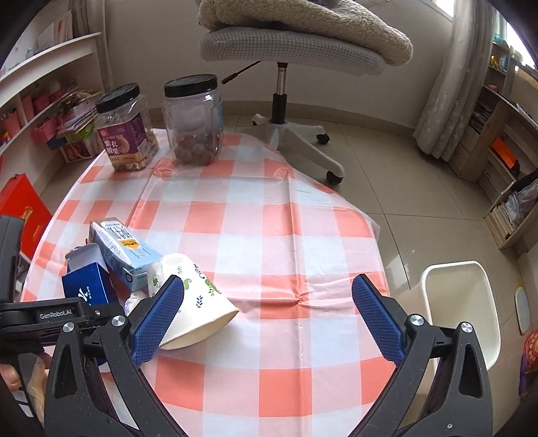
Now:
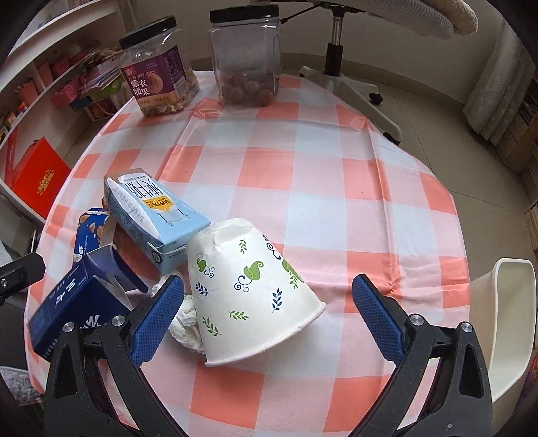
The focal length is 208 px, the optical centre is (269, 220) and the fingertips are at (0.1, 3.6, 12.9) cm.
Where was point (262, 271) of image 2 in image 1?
[190, 285]
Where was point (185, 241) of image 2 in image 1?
[147, 269]
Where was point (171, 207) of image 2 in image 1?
[138, 247]
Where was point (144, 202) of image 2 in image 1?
[120, 241]
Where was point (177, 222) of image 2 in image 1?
[142, 256]
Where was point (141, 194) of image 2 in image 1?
[118, 236]
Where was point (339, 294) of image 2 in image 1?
[254, 306]
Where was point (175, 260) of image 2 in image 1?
[140, 282]
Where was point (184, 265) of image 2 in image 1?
[146, 285]
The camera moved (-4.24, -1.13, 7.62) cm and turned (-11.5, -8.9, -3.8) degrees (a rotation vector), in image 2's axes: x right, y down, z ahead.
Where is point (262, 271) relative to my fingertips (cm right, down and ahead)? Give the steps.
In image 1: (190, 285)
Lens distortion: too large to triangulate
Depth ≈ 11.7 cm
Right of the camera = (x - centre x) * depth / focal length = (262 - 269) * 11.7 / 208 = -0.4 cm
Down from the camera = (y - centre y) * depth / focal length = (271 - 220) * 11.7 / 208 = 2.9 cm
From the fingertips = (right, down, depth) - fingertips = (-0.4, 2.9, 11.7) - (0.1, 3.6, 12.9) = (-0.5, -0.7, -1.2) cm
Between the fingers? yes
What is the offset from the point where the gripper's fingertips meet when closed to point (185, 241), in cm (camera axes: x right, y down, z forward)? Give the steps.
In image 1: (147, 269)
Lens distortion: too large to triangulate
Depth ≈ 14.1 cm
Right of the camera ≈ -6.0 cm
Down from the camera ≈ 1.5 cm
From the fingertips = (right, down, depth) - fingertips = (-6.0, 1.5, 14.1) - (0.1, 3.6, 12.9) = (-6.1, -2.1, 1.2) cm
Between the fingers? no
